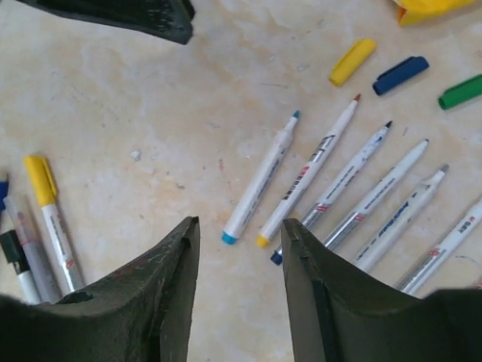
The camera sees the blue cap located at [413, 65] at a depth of 276 mm.
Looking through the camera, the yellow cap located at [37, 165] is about 288 mm away.
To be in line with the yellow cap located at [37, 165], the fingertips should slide 161 mm to the left.
